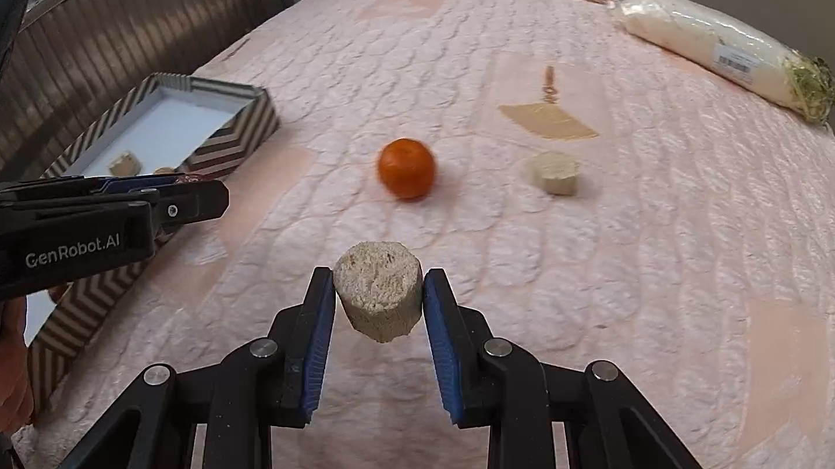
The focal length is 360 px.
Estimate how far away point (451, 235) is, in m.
0.183
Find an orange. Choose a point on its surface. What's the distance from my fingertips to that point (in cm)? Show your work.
Where the fingertips would meet: at (374, 286), depth ≈ 12.9 cm
Orange: at (406, 168), depth ≈ 19.0 cm
Ahead = object depth − fingertip depth = 19.0 − 12.9 = 6.1 cm
Right of the fingertips ≈ 1.8 cm
Down from the fingertips ≈ -4.7 cm
Total distance = √(ahead² + right² + down²) = √(6.1² + 1.8² + (-4.7)²) = 7.9 cm
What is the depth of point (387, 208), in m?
0.203
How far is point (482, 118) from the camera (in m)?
0.244
